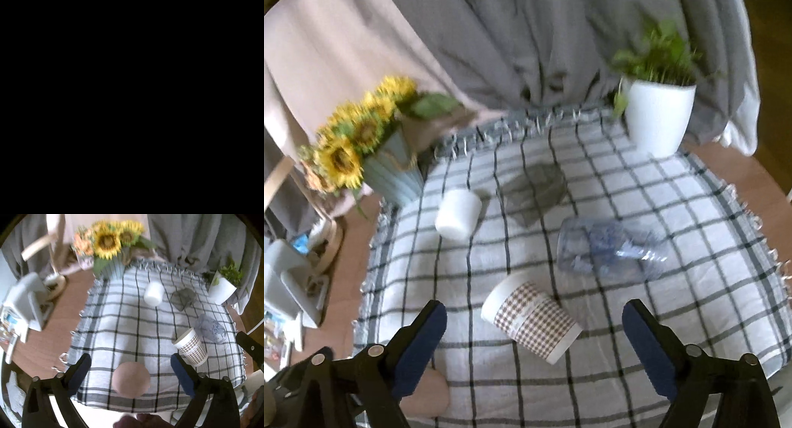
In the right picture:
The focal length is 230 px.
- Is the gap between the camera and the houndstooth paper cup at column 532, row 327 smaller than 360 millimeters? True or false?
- true
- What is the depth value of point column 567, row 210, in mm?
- In camera coordinates, point column 567, row 210 has a depth of 362 millimeters.
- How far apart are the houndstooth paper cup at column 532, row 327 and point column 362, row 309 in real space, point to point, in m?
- The actual distance between the houndstooth paper cup at column 532, row 327 and point column 362, row 309 is close to 0.347 meters.
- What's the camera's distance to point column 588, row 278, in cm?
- The distance between the lens and point column 588, row 278 is 28.1 centimeters.
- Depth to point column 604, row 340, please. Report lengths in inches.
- Point column 604, row 340 sits 8.9 inches from the camera.
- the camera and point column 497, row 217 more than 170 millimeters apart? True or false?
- true
